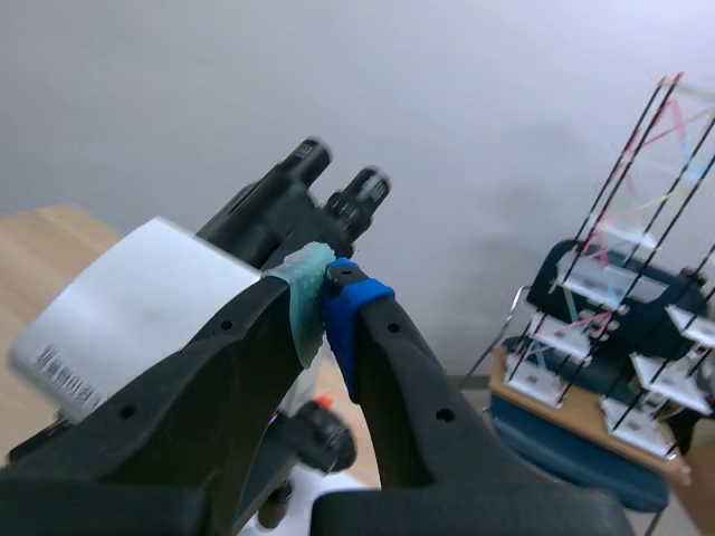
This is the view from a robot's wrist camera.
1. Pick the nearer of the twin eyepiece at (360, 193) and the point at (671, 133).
twin eyepiece at (360, 193)
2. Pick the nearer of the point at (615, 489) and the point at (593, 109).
point at (615, 489)
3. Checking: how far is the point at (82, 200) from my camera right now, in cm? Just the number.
111.1
